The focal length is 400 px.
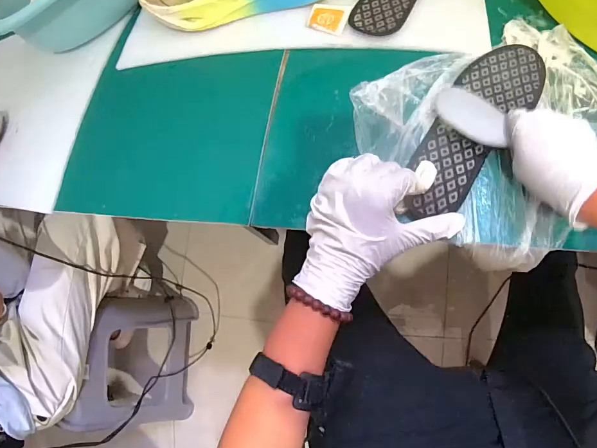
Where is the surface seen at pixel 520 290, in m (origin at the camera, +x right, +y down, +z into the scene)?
(0.427, 0.131, 0.673)

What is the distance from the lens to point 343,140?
407 mm

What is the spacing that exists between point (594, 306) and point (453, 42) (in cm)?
98.1

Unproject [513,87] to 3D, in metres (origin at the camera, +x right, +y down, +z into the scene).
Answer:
(0.235, -0.159, 0.378)

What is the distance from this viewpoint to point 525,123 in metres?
0.298

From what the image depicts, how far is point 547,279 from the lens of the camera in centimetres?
64.7

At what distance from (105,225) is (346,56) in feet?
1.956

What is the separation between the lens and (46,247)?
0.634m

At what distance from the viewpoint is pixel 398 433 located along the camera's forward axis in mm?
412

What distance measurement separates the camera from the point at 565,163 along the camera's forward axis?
0.260 metres

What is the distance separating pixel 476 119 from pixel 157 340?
42.24 inches

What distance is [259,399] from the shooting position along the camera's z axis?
32.5cm

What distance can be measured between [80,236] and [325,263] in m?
0.567

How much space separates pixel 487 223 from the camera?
35.3 cm

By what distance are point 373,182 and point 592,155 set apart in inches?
7.75

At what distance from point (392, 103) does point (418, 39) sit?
9.4 centimetres

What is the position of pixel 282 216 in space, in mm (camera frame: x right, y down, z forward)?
(-17, -7, 402)

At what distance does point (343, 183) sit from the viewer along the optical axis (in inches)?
13.70
